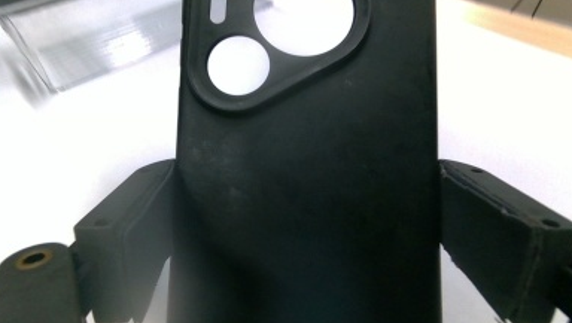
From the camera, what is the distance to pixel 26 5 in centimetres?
22.7

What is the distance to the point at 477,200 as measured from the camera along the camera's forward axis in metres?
0.074

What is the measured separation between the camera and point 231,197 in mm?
81

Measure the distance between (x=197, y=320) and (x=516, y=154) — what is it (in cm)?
21.6

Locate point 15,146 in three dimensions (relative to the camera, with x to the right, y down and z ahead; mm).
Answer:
(-204, -11, 234)

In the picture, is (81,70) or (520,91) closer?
(520,91)

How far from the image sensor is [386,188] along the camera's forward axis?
0.266 ft

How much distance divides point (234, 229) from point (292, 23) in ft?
1.012

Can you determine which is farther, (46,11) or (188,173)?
(46,11)

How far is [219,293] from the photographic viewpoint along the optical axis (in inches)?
3.12

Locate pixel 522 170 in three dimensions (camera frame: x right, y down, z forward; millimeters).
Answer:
(143, 5, 200)

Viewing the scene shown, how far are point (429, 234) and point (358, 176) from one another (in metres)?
0.023

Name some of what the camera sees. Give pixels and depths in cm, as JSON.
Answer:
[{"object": "case", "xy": [303, 165], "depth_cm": 8.0}]

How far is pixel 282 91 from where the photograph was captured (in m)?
0.080

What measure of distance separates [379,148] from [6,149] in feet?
0.908

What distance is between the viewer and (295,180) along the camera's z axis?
8.0 centimetres

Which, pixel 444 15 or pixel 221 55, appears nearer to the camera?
pixel 221 55

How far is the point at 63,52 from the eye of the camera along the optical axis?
0.260 metres
